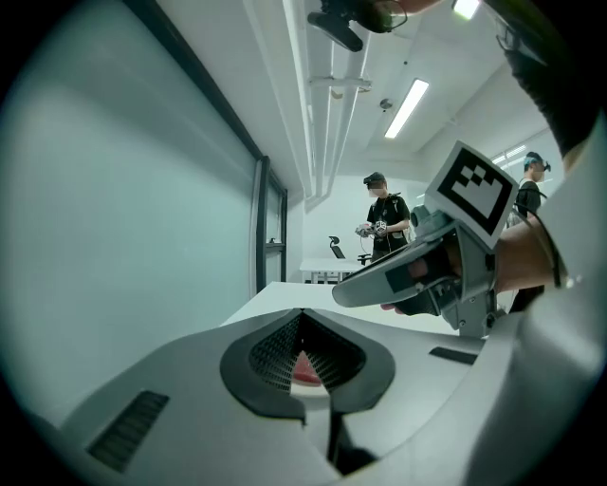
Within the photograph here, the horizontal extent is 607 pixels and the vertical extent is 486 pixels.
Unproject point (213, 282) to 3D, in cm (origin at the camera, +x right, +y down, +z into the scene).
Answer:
(-51.5, 24.6, 73.8)

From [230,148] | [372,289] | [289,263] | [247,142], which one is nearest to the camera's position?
[372,289]

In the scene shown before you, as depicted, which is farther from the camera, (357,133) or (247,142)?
(357,133)

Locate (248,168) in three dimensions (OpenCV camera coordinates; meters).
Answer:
(-0.455, -0.609, 1.102)

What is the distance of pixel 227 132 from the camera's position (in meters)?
0.738

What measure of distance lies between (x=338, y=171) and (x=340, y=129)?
2.118 meters

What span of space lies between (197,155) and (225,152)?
253 mm

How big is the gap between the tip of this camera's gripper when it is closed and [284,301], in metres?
0.474

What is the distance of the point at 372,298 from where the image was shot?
9.9cm

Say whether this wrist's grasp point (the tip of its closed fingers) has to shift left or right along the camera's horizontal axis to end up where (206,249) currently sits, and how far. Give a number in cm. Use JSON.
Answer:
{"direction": "left", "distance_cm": 52.1}

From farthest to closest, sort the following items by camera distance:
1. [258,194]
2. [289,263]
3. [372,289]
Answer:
[289,263]
[258,194]
[372,289]

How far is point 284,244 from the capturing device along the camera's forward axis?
210.9 cm

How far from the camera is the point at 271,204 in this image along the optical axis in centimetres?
173.3

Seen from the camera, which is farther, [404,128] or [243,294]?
[404,128]

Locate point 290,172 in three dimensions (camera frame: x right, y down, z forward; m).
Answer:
(-0.139, -0.796, 1.583)

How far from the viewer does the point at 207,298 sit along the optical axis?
66.8 cm

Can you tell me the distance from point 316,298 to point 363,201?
117.18 inches

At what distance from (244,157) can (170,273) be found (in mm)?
972

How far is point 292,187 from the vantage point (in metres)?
2.073

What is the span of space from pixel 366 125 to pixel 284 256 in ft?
9.945

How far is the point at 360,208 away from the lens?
3.012 m

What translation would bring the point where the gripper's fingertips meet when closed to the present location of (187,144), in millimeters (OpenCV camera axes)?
(-529, -485, 361)

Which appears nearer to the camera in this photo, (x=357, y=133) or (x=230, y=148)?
(x=230, y=148)

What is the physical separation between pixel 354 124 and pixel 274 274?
316.7 cm

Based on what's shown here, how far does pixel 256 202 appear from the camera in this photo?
122.9cm

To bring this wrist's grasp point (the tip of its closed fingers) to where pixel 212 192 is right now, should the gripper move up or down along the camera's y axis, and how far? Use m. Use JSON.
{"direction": "up", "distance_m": 0.322}

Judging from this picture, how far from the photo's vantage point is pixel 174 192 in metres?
0.455
